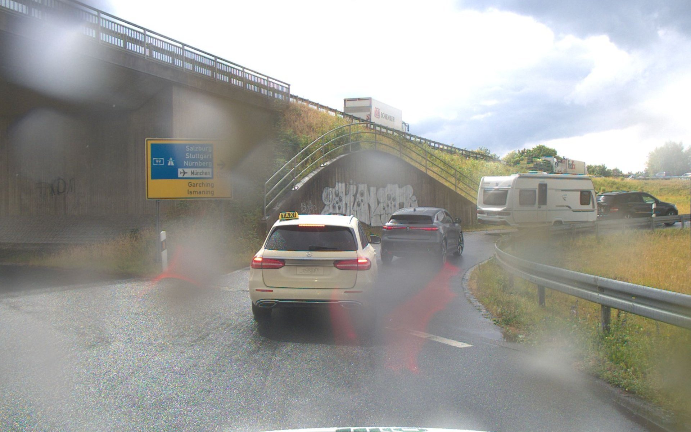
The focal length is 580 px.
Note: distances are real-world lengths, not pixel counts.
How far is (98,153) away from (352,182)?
1075 cm

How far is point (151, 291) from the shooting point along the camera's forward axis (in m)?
11.1

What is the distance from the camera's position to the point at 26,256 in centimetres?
2224

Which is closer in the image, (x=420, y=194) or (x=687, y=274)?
(x=687, y=274)

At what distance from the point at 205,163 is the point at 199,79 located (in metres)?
7.29

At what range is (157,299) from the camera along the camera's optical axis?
1017 cm

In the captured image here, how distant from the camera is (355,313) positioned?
7.59 meters

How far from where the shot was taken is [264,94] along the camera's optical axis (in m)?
28.9

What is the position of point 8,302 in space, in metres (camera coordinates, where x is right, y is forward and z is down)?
(-5.80, 9.85, 1.45)

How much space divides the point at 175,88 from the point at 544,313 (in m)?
18.6

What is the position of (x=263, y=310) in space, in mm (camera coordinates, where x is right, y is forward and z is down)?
(-1130, 7530, 1215)

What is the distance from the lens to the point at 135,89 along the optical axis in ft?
71.6

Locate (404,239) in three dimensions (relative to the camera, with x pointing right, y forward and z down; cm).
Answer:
(143, 1562, 70)

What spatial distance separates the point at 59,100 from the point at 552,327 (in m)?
19.8

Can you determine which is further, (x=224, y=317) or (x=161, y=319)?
(x=161, y=319)

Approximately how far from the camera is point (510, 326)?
25.7 feet

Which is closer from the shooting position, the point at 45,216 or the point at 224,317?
the point at 224,317

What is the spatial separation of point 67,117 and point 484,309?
21674 millimetres

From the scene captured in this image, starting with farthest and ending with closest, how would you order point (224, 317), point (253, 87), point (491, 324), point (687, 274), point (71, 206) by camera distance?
point (253, 87) → point (71, 206) → point (687, 274) → point (491, 324) → point (224, 317)

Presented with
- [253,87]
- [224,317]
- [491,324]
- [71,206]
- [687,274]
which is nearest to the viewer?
[224,317]

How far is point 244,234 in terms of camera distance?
68.6 feet

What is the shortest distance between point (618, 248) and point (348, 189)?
1113 centimetres

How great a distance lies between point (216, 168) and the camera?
18.0m
